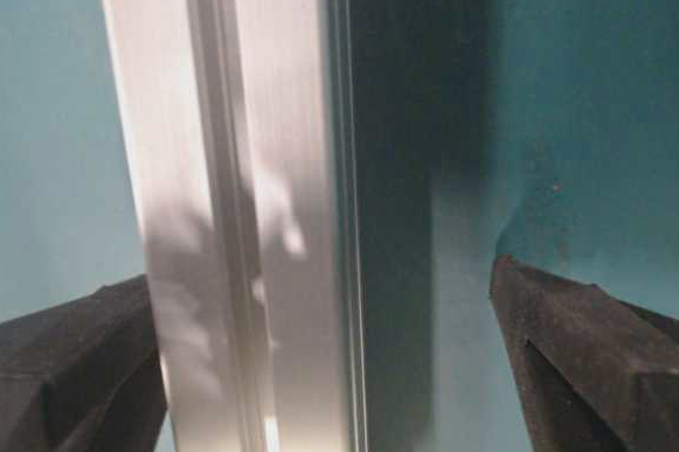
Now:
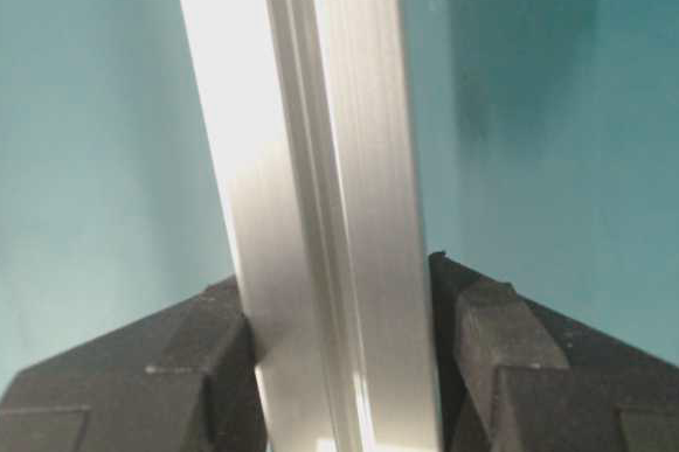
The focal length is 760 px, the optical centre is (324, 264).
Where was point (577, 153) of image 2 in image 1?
out of view
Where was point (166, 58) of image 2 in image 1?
[9, 119]
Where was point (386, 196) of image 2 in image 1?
moved
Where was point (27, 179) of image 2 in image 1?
out of view
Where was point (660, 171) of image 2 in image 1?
out of view
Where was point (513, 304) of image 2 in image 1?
on the gripper
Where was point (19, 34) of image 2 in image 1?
out of view
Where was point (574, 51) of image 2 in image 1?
out of view
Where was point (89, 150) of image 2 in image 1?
out of view
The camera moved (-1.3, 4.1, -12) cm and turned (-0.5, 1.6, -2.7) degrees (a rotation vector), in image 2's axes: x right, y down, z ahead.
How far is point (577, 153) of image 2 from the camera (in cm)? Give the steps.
Same point in image 1: out of view, so can't triangulate
Estimated depth ≈ 29.0 cm
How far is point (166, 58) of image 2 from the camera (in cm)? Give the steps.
Same point in image 1: (9, 119)
Lens distortion: small
Corrected for the turn = (9, 119) rotated by (0.5, -1.6, 2.7) degrees = (-9, 95)
Parallax in x = -9 − 166 = -175 px
Pixels from centre = -9 − 324 = -333 px
Depth = (focal length × move right − pixels from centre × move ahead) / parallax = (760 × (-1.3) − (-333) × (-12)) / (-175) = (-988 − 3996) / (-175) = -4984 / (-175) = 28.5 cm
